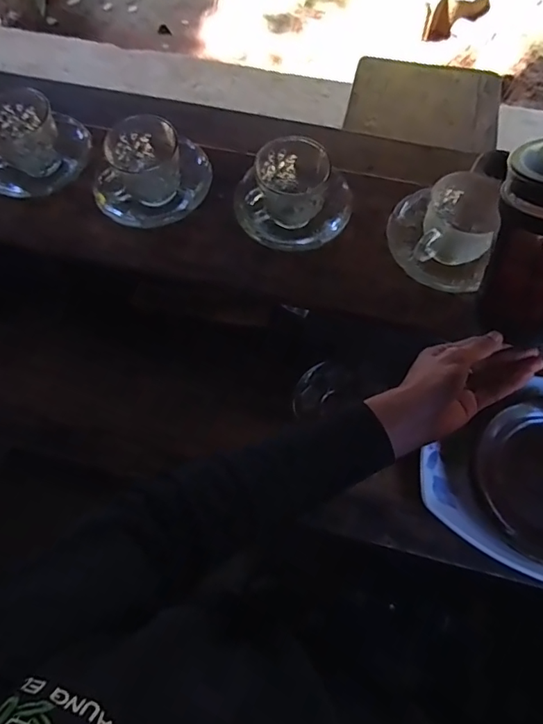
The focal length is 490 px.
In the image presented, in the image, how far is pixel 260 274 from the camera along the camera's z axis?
21.92 inches

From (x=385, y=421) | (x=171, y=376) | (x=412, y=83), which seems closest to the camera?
(x=385, y=421)

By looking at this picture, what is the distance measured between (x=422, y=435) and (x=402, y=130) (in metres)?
0.785

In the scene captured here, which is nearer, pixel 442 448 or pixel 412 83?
pixel 442 448

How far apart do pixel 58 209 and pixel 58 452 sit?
0.990 feet

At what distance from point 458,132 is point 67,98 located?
29.48 inches

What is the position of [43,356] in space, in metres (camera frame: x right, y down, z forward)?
(-0.326, -0.007, 0.704)

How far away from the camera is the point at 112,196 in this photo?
22.49 inches

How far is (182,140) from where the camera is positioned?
59.4cm

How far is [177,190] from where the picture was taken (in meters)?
0.597

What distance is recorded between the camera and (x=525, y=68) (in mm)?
2316

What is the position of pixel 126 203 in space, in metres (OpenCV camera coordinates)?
(-0.172, -0.187, 0.582)

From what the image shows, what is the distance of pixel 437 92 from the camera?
1.042 metres

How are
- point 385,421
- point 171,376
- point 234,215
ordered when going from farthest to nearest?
point 171,376 → point 234,215 → point 385,421

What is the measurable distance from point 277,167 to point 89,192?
8.99 inches

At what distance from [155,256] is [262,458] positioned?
276mm

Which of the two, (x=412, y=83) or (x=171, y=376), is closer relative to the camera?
(x=171, y=376)

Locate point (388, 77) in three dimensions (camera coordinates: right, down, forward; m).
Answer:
(0.252, -0.613, 1.061)

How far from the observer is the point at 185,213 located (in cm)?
57.5

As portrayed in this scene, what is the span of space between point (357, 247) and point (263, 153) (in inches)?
5.80

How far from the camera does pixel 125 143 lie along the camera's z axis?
1.865 ft

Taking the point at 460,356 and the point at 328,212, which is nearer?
the point at 460,356

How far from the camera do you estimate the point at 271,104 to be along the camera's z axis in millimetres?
2105
